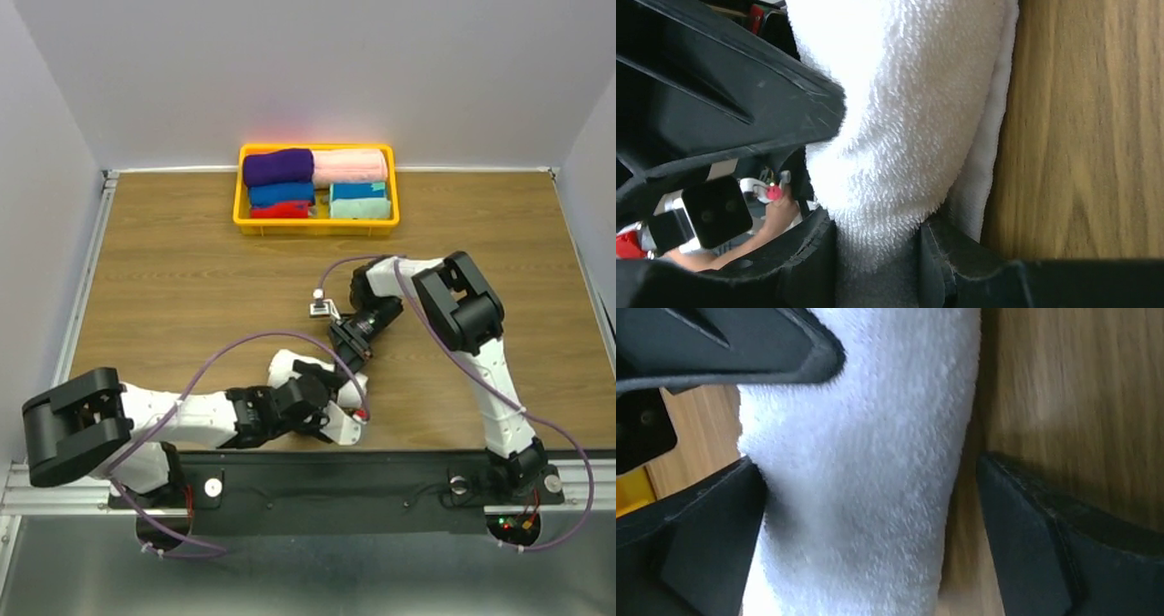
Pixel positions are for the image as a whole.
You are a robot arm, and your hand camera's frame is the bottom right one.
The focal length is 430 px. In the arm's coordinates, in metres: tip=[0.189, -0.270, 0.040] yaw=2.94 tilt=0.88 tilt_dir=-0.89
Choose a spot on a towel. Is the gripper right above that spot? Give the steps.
Towel: at (866, 361)
Where the gripper would land: (873, 459)
Gap right in the image ~ 0.016 m
Gap up in the image ~ 0.040 m
Image right, in the arm's axes = (cos(yaw), sin(yaw)) = (cos(2.94), sin(2.94)) = (-0.980, 0.200)
Image up, in the arm's axes = (-sin(yaw), cos(yaw)) = (-0.200, -0.980)
Move = gap right * image right + gap up * image up = 0.016 * (-0.980, 0.200) + 0.040 * (-0.200, -0.980) = (-0.024, -0.036) m
Goal = tip + move = (0.189, -0.270) + (-0.024, -0.036) = (0.165, -0.306) m
Distance to move = sqrt((-0.024)**2 + (-0.036)**2) = 0.043 m
Lined up (within 0.02 m)? 0.043 >= 0.02, so no
